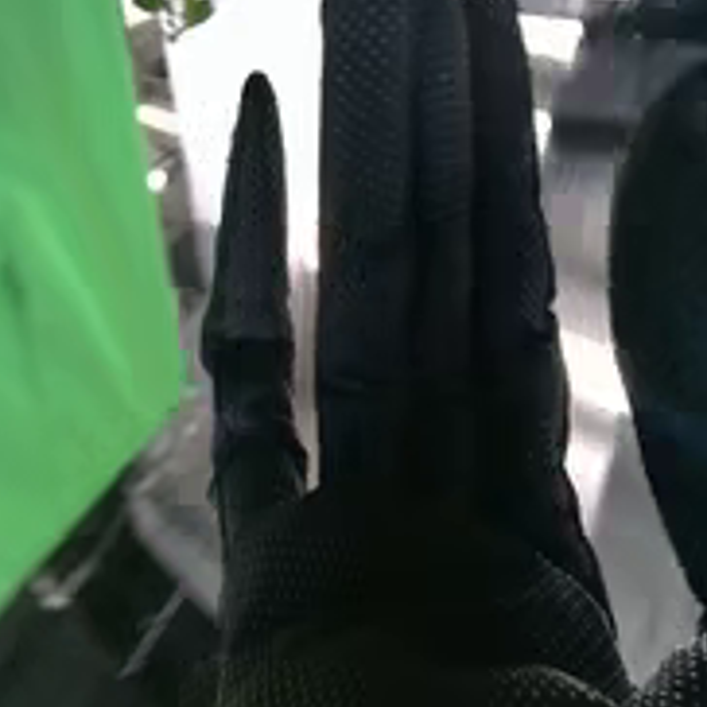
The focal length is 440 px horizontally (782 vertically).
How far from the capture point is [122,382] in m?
1.364

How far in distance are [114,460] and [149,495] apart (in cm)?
157.6

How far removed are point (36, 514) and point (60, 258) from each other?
42.6 centimetres

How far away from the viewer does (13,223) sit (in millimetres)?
1072

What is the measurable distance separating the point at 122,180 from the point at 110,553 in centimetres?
219.0

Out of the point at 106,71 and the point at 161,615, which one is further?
the point at 161,615

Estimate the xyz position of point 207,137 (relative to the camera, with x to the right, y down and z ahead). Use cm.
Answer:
(-110.0, -92.0, 335.1)

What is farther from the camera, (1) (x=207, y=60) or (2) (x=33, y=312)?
(1) (x=207, y=60)

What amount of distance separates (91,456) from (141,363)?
206mm

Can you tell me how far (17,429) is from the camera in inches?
46.34

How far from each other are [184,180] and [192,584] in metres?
1.803

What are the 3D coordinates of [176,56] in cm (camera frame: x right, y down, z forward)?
(-126.8, -120.5, 318.0)

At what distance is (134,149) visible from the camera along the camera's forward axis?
125.9 centimetres

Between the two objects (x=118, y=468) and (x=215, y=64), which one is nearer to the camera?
(x=118, y=468)

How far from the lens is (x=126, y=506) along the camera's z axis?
9.852 ft

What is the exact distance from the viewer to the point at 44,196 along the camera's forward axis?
1108mm

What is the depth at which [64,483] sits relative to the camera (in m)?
1.295

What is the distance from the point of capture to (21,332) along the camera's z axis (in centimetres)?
113.2

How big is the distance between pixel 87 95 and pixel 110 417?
532 millimetres

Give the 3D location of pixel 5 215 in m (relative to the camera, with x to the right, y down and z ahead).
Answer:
(-0.821, -0.184, 1.058)

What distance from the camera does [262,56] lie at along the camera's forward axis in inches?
112.66
